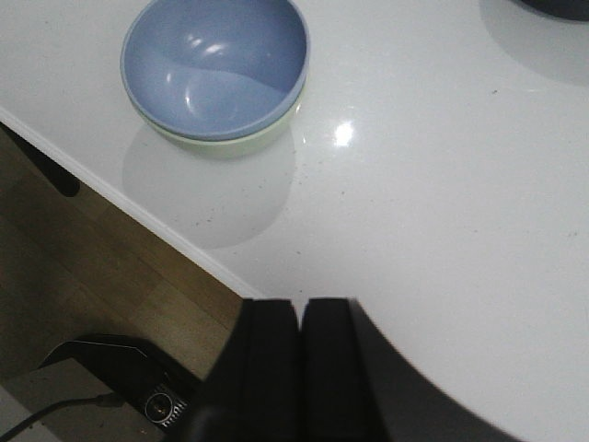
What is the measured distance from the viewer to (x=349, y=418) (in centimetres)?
7.6

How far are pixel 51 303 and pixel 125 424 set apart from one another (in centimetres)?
50.8

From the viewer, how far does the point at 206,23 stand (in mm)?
365

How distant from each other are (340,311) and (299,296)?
22.6cm

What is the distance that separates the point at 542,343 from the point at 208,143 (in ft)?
0.885

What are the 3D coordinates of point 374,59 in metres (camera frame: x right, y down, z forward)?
(0.075, -0.137, 0.414)

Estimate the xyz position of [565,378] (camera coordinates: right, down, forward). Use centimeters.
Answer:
(18.4, 11.3, 30.7)

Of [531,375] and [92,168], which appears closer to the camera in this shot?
[531,375]

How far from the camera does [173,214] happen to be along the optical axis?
0.354 meters

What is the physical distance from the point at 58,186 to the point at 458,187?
1.179 metres

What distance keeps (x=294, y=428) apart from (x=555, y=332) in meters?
0.312

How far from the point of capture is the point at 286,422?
72 mm

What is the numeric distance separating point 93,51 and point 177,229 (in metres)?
0.197

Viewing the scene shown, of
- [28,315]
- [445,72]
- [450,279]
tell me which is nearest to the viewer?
[450,279]

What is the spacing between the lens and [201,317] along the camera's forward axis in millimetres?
1155

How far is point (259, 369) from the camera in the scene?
0.084 metres

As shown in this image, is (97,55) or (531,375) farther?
(97,55)

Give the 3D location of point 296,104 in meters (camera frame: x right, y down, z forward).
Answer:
(0.004, -0.076, 0.327)

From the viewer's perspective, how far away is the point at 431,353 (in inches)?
12.35

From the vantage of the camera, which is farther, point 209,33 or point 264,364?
point 209,33

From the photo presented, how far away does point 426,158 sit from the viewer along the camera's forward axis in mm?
373

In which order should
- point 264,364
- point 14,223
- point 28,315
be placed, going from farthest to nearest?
point 14,223 > point 28,315 > point 264,364

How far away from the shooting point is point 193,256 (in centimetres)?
34.4
